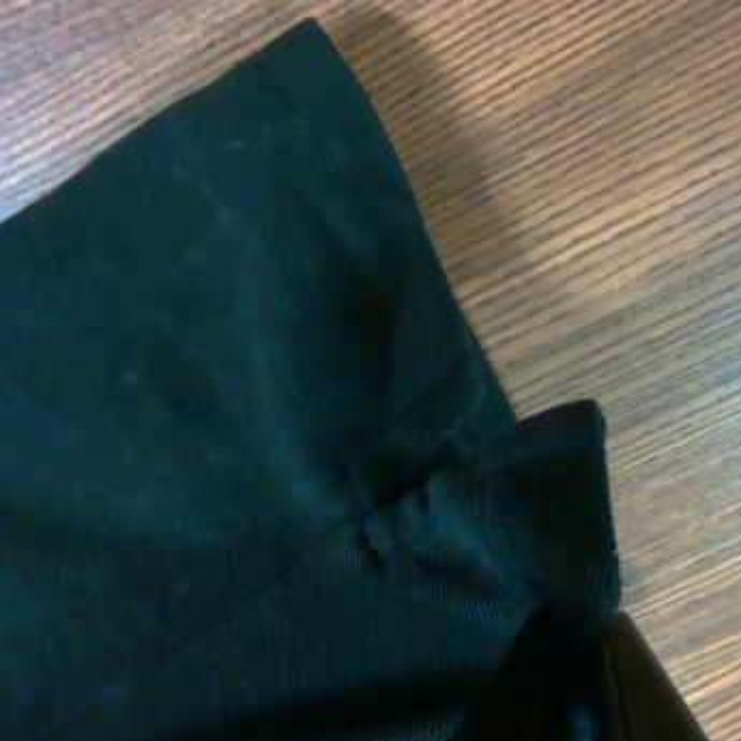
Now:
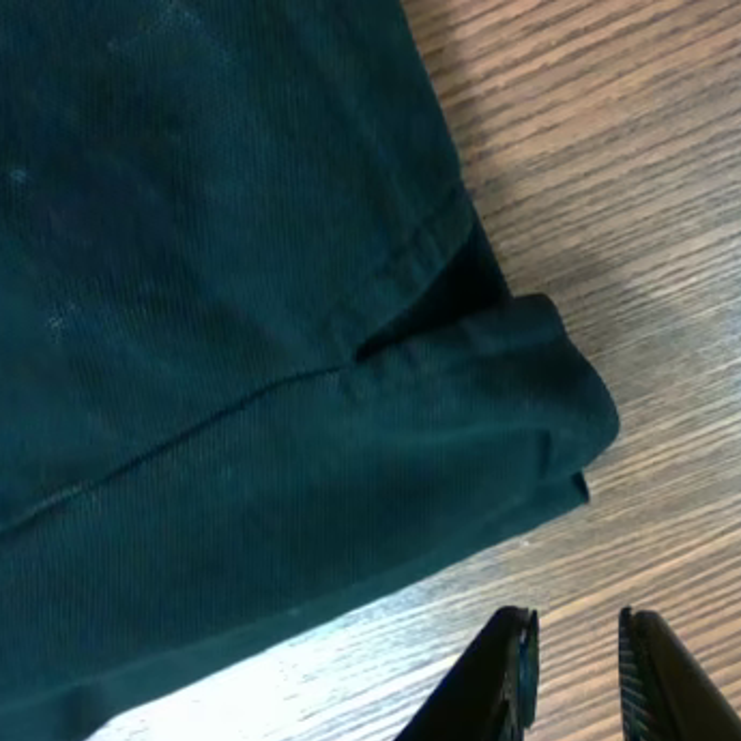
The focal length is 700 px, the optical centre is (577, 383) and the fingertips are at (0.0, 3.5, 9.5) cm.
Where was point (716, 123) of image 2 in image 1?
[708, 301]
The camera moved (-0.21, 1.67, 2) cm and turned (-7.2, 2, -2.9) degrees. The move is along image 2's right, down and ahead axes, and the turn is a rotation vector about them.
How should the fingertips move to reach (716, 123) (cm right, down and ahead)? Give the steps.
Match in image 1: (708, 301)
Lens distortion: small
With the camera's turn undone = (708, 301) rotated by (7.2, -2, 2.9) degrees = (692, 217)
Parallax in y = 217 - 123 = 94 px
Pixels from centre = 217 - 383 = -166 px
Depth = (focal length * move down - pixels from centre * move ahead) / parallax = (700 * 1.67 - (-166) * 2) / 94 = (1169 - (-332)) / 94 = 1501 / 94 = 16.0 cm
Right of the camera = (x - centre x) * depth / focal length = (716 - 577) * 16.0 / 700 = 3.2 cm
Down from the camera = (y - centre y) * depth / focal length = (123 - 383) * 16.0 / 700 = -5.9 cm
From the fingertips = (right, down, depth) - fingertips = (3.2, -5.9, 16.0) - (0.0, 3.5, 9.5) = (3.2, -9.4, 6.5) cm
Between the fingers? no
